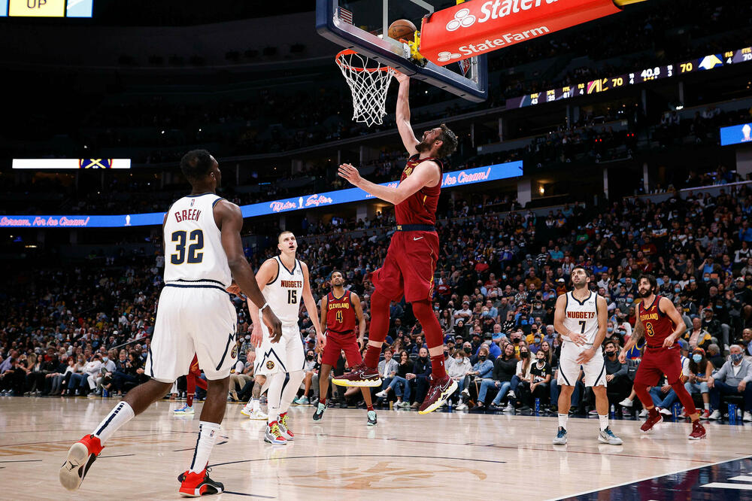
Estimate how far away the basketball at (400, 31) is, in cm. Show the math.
Edges: (387, 30), (416, 30)
Physical span: about 33.5 cm
Apparent span = 416 - 387 = 29 px
Focal length: about 670 px
Depth = focal length * physical span / apparent span = 670 * 33.5 / 29 = 774.0 cm
